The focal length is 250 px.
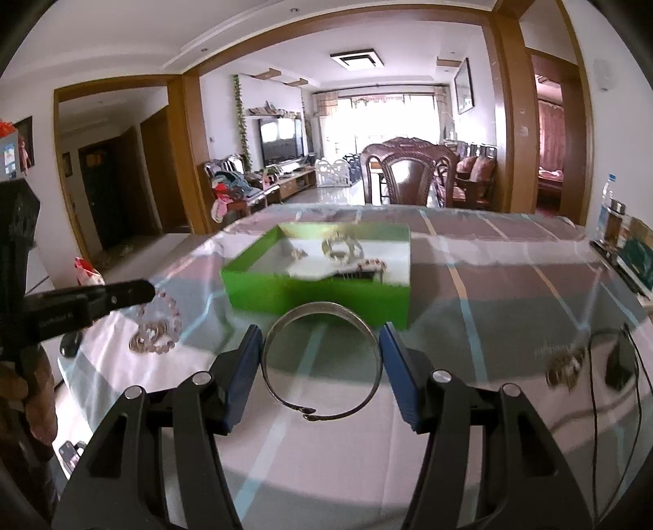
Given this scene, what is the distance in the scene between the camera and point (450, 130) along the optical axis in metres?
4.65

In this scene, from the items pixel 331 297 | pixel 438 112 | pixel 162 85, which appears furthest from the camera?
pixel 438 112

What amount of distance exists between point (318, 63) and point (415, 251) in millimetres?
4660

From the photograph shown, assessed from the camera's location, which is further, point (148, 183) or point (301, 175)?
point (301, 175)

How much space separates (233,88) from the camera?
3.16 metres

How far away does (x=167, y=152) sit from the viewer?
294.4 cm

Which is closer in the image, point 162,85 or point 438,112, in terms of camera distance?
point 162,85

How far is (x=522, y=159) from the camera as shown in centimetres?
149.9

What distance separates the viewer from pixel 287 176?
439.1 cm

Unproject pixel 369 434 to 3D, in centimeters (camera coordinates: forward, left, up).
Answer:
(19.5, -4.4, -16.0)

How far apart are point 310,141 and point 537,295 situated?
245.41 inches

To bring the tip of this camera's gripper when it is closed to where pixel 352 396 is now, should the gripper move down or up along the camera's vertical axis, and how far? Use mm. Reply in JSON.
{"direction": "down", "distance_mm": 102}

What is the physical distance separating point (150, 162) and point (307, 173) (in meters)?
3.01

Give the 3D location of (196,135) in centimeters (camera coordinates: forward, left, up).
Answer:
(273.2, 168.6, 173.6)

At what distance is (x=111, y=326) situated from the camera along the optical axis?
1.184ft

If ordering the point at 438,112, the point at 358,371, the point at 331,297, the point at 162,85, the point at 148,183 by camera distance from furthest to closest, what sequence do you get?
1. the point at 438,112
2. the point at 148,183
3. the point at 162,85
4. the point at 331,297
5. the point at 358,371

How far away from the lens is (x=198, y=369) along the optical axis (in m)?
0.28

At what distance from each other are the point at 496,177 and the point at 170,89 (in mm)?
4069

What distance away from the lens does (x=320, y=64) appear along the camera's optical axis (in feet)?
11.42

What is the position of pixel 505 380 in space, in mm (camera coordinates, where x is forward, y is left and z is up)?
(209, -208, -132)

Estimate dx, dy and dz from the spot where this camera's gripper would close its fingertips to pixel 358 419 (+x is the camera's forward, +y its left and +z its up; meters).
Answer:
(0.083, -0.034, -0.115)

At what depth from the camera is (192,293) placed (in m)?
0.45

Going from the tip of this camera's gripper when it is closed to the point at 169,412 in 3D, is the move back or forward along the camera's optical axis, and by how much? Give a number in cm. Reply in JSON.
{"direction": "back", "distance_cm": 7.1}

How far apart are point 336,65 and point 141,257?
15.184 feet

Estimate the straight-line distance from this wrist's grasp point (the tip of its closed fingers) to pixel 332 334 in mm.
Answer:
203

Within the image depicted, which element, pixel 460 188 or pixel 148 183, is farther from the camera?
pixel 148 183

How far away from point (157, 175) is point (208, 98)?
4.779 feet
